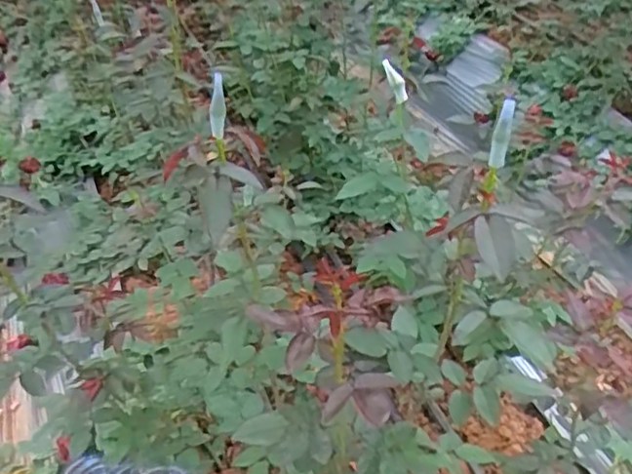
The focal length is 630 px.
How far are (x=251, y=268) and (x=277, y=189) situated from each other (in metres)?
0.323

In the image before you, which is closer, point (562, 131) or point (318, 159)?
point (318, 159)

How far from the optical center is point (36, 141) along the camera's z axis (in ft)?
5.358

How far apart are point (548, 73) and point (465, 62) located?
1.703 feet

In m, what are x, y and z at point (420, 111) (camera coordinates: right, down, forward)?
(0.423, -0.505, 2.535)

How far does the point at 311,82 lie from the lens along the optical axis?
59.63 inches

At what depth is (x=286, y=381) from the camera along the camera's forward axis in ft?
2.507

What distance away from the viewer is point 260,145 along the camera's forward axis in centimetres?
149.8

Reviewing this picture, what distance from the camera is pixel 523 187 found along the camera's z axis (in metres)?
1.066

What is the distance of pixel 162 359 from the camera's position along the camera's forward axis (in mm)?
823

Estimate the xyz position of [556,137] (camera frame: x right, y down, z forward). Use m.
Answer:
(0.782, -0.325, 2.044)

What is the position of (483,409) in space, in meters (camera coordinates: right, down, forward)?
(0.176, 0.181, 0.662)

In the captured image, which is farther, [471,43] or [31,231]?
[471,43]

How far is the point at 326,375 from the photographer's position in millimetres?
645

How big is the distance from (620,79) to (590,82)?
9.2 centimetres

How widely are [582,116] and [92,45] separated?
149.1 centimetres

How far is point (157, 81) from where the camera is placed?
38.41 inches

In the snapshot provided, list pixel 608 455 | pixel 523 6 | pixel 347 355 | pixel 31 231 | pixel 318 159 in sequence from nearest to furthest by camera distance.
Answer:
pixel 347 355, pixel 608 455, pixel 318 159, pixel 31 231, pixel 523 6

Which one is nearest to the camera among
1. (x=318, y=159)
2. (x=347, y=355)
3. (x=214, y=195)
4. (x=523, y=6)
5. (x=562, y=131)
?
(x=214, y=195)

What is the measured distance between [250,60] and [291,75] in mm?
99

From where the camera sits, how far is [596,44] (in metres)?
1.999

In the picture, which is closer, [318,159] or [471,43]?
[318,159]

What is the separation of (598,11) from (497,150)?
6.197 ft
